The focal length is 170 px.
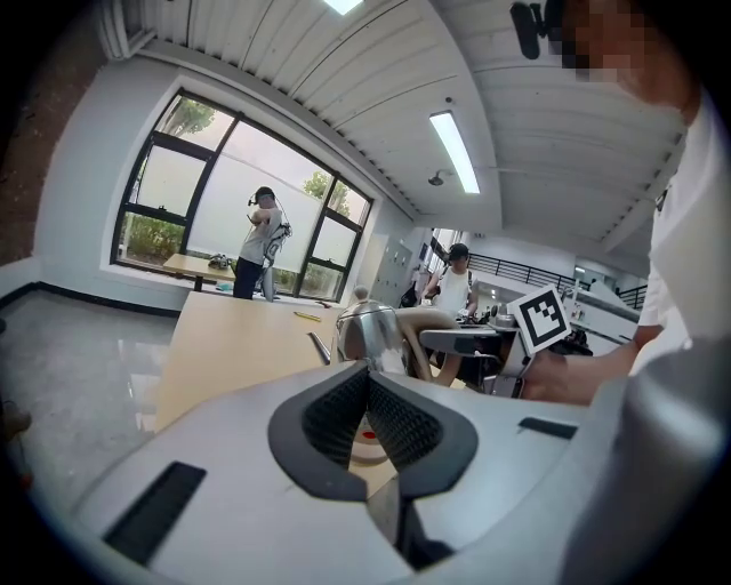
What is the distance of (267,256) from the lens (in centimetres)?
151.0

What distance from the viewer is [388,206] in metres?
3.218

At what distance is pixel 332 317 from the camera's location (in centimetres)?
112.8

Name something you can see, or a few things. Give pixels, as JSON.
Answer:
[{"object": "kettle", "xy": [369, 335]}]

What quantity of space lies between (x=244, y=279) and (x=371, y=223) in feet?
7.857

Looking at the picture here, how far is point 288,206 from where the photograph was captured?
7.376 feet

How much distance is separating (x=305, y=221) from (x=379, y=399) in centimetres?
281.0

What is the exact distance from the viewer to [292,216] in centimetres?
234.1

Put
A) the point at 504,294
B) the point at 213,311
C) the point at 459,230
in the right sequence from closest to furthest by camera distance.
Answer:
the point at 213,311 → the point at 459,230 → the point at 504,294

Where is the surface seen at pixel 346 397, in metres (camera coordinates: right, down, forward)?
(-0.011, 0.059, 0.085)

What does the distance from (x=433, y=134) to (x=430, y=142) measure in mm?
151

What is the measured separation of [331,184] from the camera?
2.524 m

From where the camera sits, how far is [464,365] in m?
0.222

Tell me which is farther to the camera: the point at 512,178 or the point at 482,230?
the point at 482,230

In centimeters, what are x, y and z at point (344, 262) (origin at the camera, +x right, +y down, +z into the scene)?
(-41.0, -52.1, 324.2)

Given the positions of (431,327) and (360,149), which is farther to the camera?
(360,149)

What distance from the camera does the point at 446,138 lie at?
1186mm

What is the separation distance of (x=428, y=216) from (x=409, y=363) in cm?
410.8
